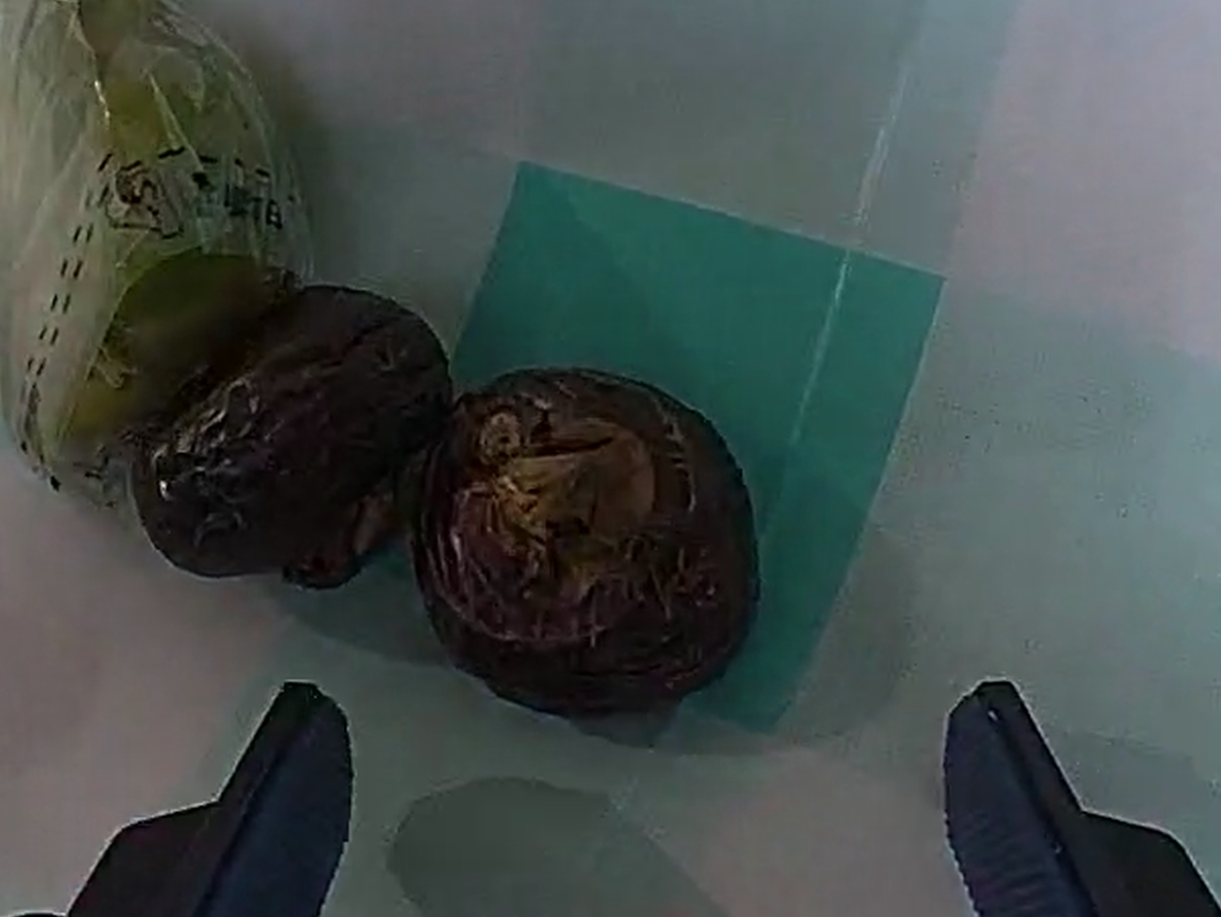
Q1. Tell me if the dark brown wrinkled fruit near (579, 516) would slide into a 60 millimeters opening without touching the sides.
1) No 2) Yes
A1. 2) Yes

